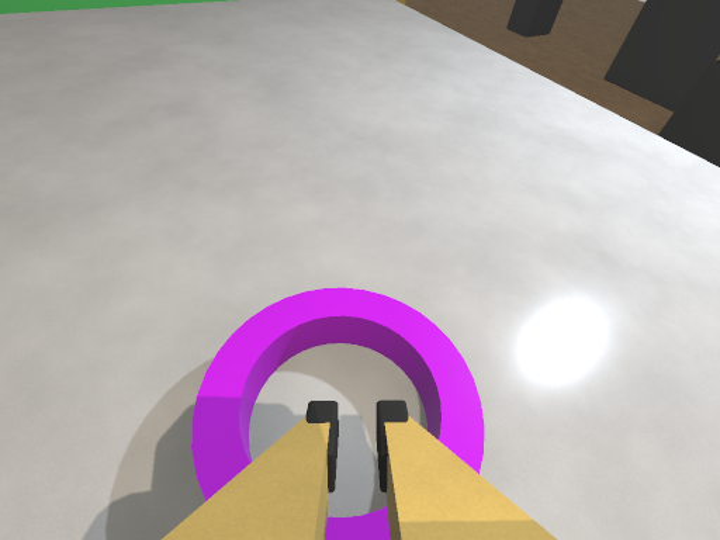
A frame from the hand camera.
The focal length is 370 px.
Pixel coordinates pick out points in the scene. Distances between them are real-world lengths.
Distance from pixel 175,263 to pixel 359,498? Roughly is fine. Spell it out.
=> One hundred fifty-four millimetres.
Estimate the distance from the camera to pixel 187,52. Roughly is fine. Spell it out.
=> Four hundred five millimetres.
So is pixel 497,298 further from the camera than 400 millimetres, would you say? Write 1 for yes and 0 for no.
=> 0
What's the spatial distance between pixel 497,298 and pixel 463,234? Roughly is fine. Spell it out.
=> Fifty-three millimetres.
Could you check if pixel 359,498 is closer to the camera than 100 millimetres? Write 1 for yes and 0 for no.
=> 0
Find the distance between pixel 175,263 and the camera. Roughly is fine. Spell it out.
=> Two hundred ten millimetres.
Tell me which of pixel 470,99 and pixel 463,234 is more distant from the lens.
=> Pixel 470,99.
